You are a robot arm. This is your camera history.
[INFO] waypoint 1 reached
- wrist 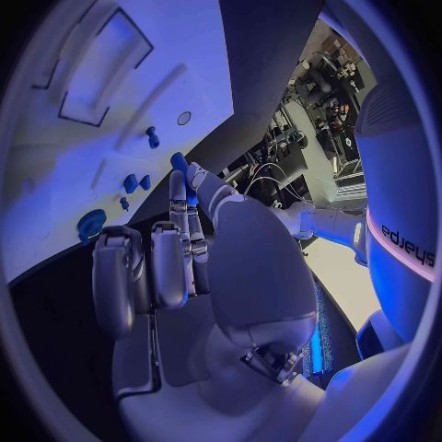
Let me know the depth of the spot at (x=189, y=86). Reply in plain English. The spot at (x=189, y=86) sits about 0.111 m away.
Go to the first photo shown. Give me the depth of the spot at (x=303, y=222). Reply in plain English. 0.403 m from the camera.
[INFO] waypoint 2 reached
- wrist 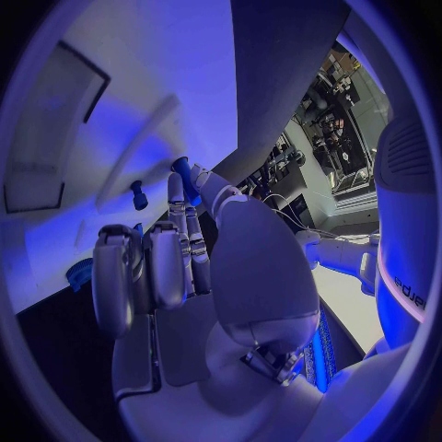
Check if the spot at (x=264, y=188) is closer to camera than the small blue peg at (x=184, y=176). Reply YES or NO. NO
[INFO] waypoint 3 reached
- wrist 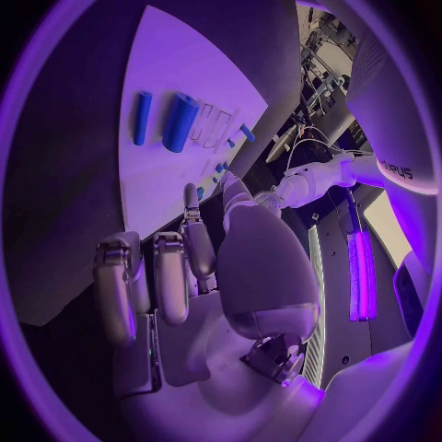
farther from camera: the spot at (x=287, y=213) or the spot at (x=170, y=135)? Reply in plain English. The spot at (x=287, y=213).
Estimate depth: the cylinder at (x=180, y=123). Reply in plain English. The camera is 0.125 m from the cylinder at (x=180, y=123).
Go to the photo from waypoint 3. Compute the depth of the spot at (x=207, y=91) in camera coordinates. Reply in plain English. Somewhere near 0.144 m.
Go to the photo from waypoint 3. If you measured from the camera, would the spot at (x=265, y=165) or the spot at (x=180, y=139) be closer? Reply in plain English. It's the spot at (x=180, y=139).
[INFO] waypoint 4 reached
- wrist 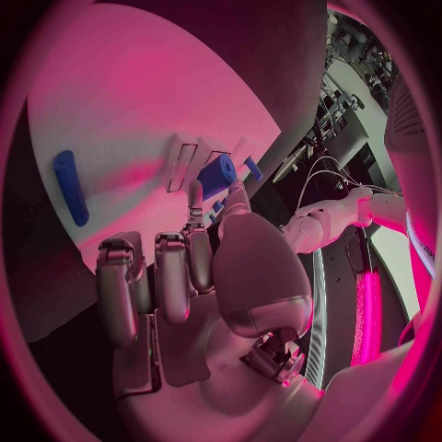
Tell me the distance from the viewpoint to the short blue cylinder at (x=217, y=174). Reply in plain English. About 0.121 m from the camera.
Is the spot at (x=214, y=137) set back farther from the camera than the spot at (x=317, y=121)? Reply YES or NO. NO
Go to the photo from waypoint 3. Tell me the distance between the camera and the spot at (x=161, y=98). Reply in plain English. Roughly 0.109 m from the viewpoint.
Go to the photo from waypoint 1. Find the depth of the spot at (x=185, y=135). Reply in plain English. Around 0.191 m.
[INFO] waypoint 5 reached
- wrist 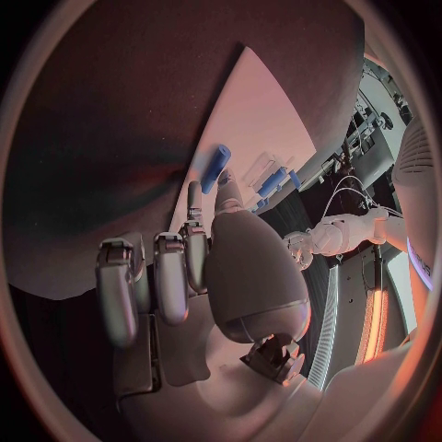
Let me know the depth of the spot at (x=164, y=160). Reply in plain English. It's about 0.098 m away.
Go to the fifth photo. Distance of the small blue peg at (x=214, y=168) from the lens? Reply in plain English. Roughly 0.117 m.
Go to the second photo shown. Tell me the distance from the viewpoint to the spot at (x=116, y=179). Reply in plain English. The depth is 0.080 m.
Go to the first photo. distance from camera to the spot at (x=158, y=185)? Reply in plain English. Estimated at 0.288 m.
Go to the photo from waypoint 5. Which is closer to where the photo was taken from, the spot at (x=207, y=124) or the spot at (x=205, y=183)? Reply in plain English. The spot at (x=207, y=124) is closer to the camera.
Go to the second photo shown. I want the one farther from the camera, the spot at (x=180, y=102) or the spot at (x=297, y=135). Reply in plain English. It would be the spot at (x=297, y=135).
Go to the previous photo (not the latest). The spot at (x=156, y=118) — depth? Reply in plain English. I'd say 0.074 m.
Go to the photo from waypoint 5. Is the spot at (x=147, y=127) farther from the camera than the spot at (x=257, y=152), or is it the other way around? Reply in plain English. The farther one is the spot at (x=257, y=152).
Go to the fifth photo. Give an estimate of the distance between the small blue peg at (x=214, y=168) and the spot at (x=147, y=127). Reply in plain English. About 0.067 m apart.
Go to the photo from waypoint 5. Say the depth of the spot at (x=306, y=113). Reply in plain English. 0.127 m, roughly.
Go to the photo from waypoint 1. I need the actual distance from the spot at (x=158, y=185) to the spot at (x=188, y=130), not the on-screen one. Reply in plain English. That's roughly 0.156 m.
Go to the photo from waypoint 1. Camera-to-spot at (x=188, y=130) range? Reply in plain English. Somewhere near 0.183 m.
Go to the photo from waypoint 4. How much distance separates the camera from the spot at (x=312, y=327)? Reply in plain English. It's about 1.439 m away.
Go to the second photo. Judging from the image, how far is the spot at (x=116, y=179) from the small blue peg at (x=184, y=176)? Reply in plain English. Around 0.066 m.
